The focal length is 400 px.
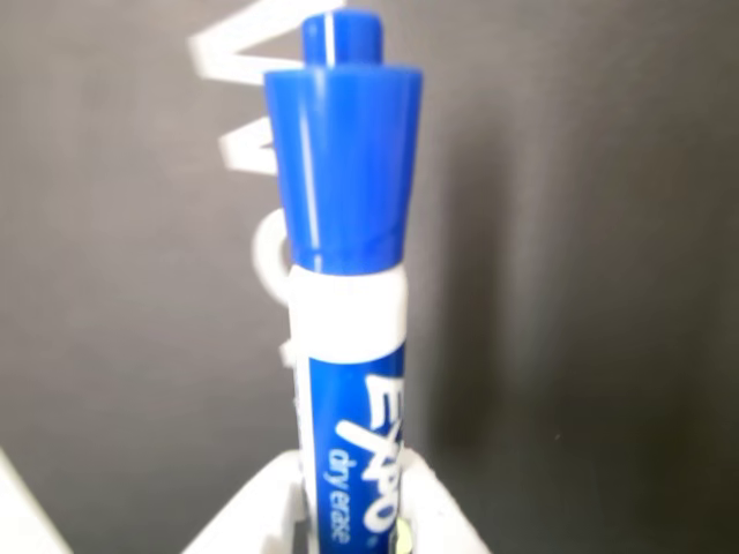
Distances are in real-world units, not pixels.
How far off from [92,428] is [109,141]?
13.0cm

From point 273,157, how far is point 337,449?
77mm

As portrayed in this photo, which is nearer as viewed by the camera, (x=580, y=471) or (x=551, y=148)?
(x=551, y=148)

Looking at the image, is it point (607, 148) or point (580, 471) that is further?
point (580, 471)

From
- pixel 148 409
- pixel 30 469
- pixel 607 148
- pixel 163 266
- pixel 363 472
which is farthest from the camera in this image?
pixel 30 469

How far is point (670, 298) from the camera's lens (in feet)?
0.368

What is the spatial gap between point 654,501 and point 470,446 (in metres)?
0.071

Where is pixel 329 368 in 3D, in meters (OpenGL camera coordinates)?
(-0.006, -0.015, -0.068)

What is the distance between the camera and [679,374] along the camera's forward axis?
4.80 inches

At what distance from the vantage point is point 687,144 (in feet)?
0.312

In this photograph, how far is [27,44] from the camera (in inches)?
4.13

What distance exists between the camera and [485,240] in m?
0.112

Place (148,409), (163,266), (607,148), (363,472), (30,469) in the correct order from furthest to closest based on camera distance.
(30,469) → (148,409) → (163,266) → (607,148) → (363,472)

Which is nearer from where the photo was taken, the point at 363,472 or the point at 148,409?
the point at 363,472

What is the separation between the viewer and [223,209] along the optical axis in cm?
12.0

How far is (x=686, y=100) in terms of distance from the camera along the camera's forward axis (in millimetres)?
91

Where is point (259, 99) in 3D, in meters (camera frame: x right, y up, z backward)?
(-0.028, 0.047, -0.104)

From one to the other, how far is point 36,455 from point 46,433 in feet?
0.071

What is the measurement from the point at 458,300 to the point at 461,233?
2.1cm

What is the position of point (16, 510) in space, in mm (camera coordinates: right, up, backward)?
(-198, -129, -219)

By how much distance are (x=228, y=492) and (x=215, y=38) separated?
178 millimetres

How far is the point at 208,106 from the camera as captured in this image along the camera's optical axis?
0.106 m

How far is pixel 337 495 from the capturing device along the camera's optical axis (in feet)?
0.260
